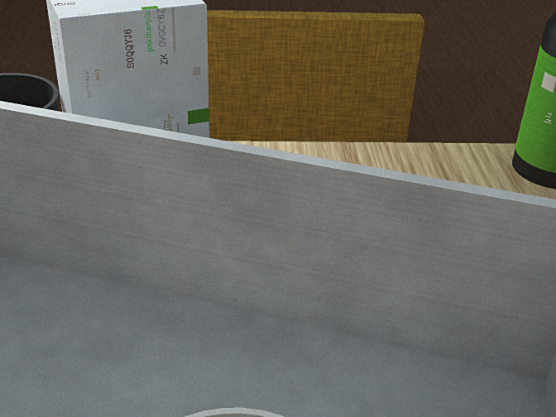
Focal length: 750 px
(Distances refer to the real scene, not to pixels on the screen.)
Euclidean distance the spot at pixel <354, 48> to the spot at pixel <496, 338>:
153 cm
depth order the spot at pixel <473, 406> vs the spot at pixel <235, 17> - farther:
the spot at pixel <235, 17>
camera range to the spot at pixel <354, 48>:
188 cm
range to the spot at pixel <496, 338>:
43 cm
the spot at pixel <533, 294> depth value:
40 cm
depth reading for the spot at pixel <492, 247>:
40 cm
camera-to-spot at pixel <69, 287> distance:
49 cm
